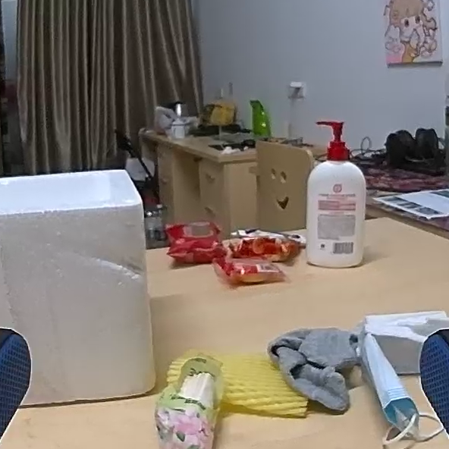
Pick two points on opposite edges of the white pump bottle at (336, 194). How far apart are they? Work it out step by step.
Physical size: about 8.0 cm
Edges: (306, 193), (365, 195)
Apparent size = sqrt((365 - 306)^2 + (195 - 193)^2) = 59 px
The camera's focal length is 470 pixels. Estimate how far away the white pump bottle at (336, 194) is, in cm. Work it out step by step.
Distance from the camera = focal length * physical size / apparent size = 470 * 8.0 / 59 = 63.7 cm
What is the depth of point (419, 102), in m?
1.55
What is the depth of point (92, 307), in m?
0.32
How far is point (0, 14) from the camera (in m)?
3.34
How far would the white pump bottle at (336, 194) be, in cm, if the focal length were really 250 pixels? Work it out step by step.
Distance from the camera = focal length * physical size / apparent size = 250 * 8.0 / 59 = 33.9 cm
